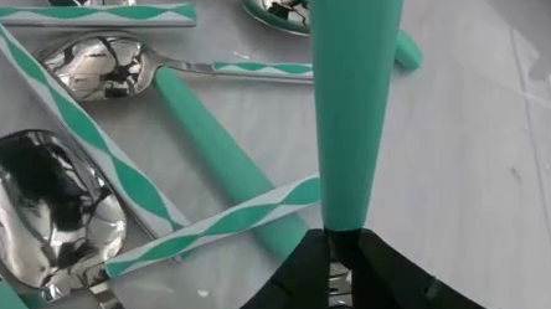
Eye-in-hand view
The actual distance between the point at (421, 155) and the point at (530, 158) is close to 10.3 cm.
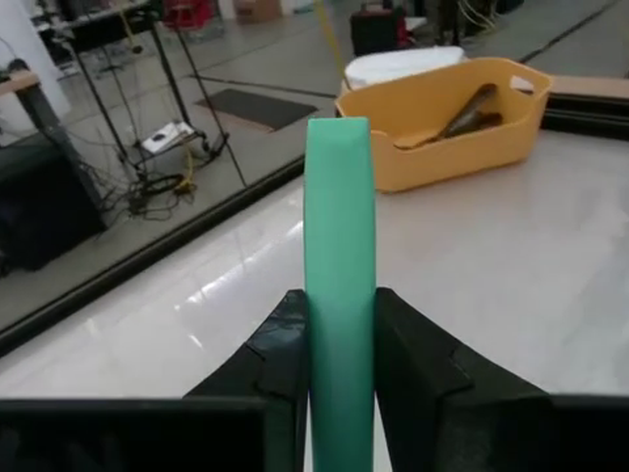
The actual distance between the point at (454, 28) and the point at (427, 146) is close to 348.7 cm.
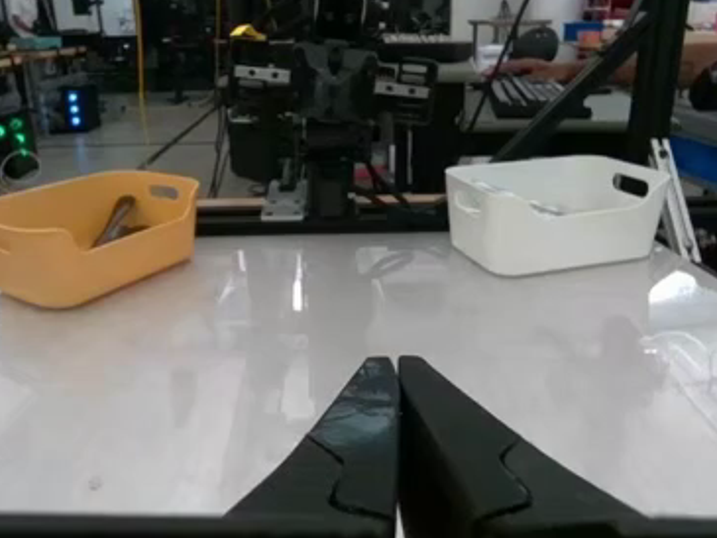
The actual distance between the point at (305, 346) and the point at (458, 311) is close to 14.5 cm.
